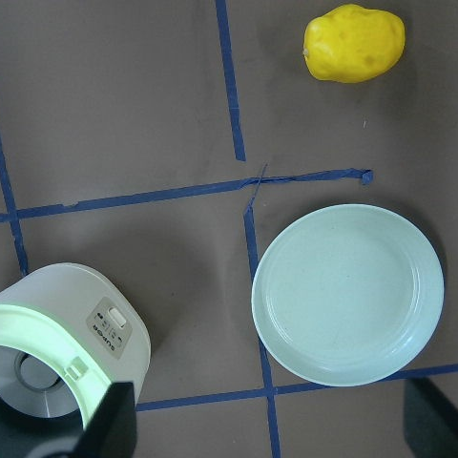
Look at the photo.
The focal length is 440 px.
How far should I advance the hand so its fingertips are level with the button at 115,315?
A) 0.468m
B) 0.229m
B

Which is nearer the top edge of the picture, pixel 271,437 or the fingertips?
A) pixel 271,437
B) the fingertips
B

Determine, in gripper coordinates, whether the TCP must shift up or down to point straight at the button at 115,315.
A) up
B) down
B

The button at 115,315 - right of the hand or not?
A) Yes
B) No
B

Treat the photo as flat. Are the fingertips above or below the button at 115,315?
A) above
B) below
B

